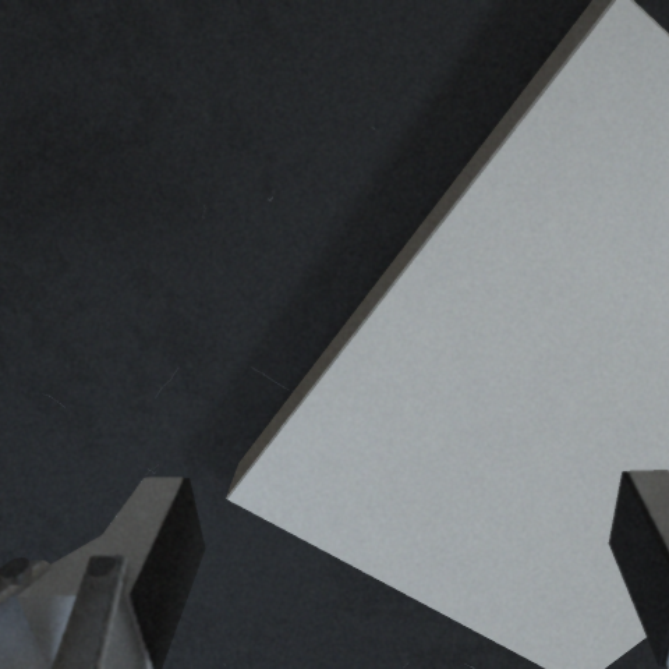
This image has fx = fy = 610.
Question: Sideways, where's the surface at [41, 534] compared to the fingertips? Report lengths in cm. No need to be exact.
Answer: 18 cm to the left

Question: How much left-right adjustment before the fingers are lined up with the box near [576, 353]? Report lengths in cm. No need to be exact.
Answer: 7 cm to the right

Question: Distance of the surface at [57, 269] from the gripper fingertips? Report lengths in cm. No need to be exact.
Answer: 19 cm

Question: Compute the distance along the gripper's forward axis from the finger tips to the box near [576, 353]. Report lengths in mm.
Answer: 99 mm

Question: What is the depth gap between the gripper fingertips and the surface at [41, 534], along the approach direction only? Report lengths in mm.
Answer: 123 mm

